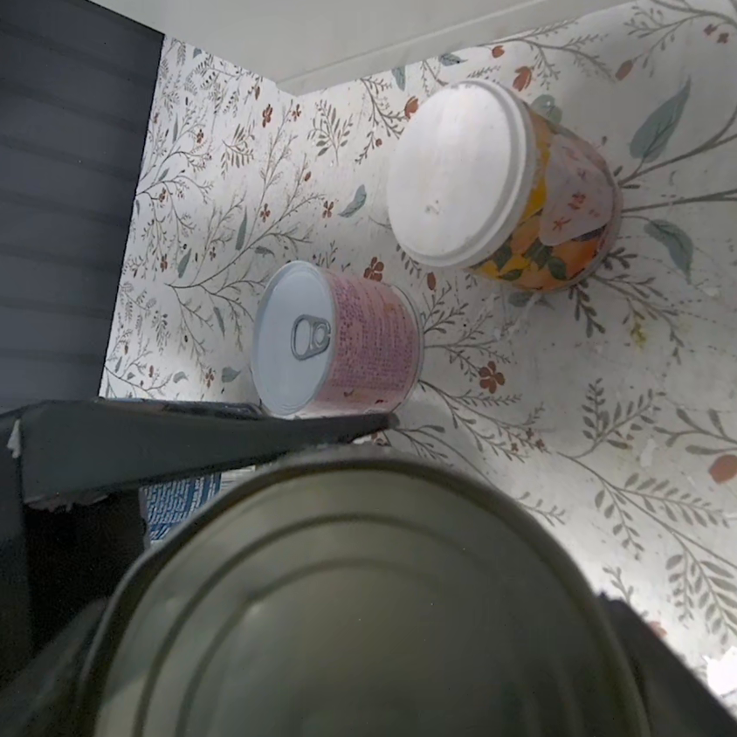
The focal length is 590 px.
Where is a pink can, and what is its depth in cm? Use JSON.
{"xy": [340, 342], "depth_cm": 27.8}
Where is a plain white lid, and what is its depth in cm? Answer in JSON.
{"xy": [462, 178], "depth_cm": 21.0}
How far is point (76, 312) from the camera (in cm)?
73.6
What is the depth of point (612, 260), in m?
0.241
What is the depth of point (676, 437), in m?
0.214
